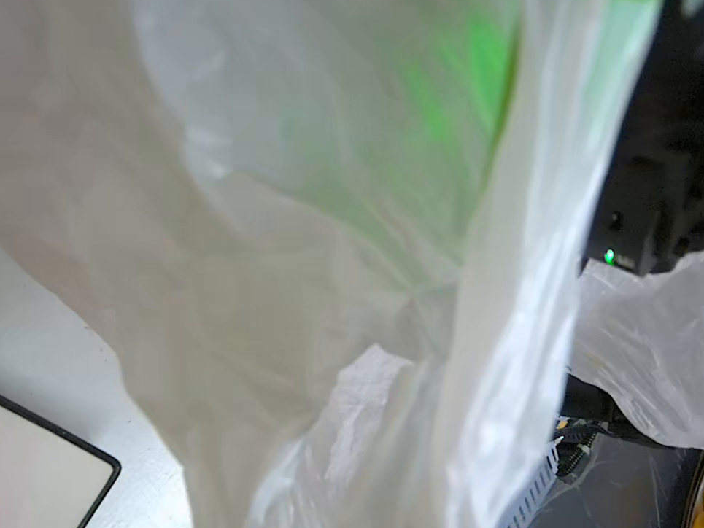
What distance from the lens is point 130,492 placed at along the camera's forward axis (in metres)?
0.241

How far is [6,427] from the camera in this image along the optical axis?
20.9cm

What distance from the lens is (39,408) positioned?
224 mm

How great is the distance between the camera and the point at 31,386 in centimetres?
22.3

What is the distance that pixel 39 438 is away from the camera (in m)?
0.215

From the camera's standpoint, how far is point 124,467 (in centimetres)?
24.1

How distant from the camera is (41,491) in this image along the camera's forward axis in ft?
0.698

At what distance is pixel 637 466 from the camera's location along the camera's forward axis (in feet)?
1.883

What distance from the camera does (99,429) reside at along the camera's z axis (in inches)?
9.33
